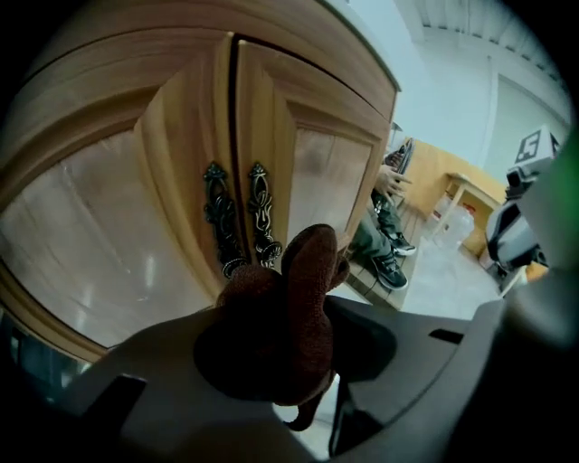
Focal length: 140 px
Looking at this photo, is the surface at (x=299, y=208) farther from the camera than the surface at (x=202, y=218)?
yep
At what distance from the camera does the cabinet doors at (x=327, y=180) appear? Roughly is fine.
16 cm
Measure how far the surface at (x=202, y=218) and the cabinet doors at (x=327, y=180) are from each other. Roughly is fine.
14 cm
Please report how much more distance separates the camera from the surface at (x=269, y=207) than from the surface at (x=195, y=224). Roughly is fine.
3 cm
